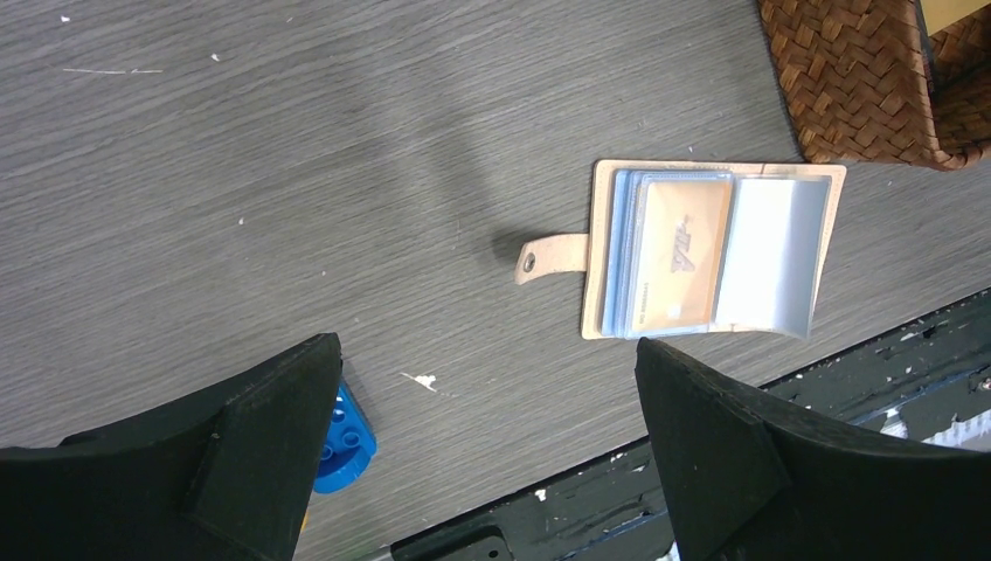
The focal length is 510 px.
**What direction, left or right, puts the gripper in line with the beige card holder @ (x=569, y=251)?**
Right

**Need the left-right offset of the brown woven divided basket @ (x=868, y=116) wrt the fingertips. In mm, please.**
Right 182 mm

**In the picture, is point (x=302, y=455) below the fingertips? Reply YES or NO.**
YES

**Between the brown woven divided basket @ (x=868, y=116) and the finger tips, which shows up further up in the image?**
The brown woven divided basket @ (x=868, y=116)

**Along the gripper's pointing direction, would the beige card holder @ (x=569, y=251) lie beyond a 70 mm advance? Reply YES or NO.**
YES

